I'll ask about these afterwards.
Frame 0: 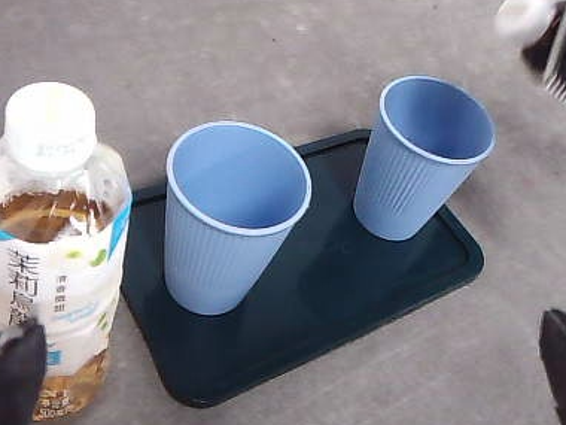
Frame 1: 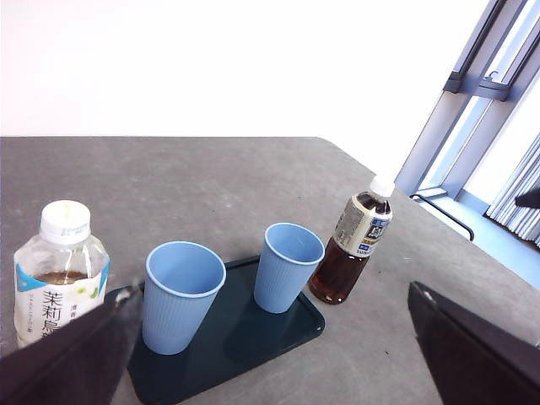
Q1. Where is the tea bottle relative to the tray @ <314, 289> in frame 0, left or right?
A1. left

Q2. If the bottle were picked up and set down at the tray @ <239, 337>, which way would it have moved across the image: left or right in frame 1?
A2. left

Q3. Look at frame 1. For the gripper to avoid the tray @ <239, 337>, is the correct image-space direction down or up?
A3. up

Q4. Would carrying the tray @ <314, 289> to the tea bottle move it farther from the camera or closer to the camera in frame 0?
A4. closer

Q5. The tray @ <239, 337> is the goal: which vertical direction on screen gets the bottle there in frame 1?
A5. down

